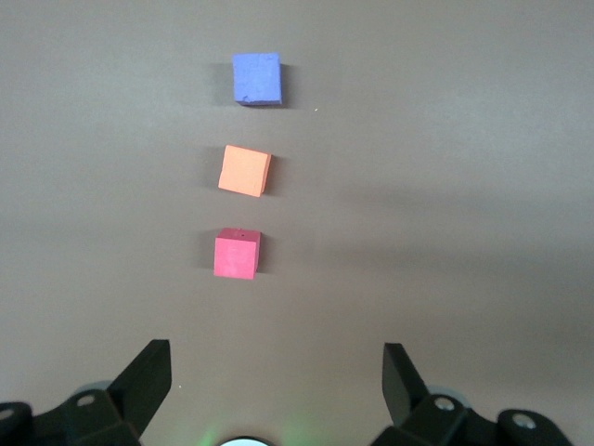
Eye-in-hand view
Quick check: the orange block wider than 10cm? No.
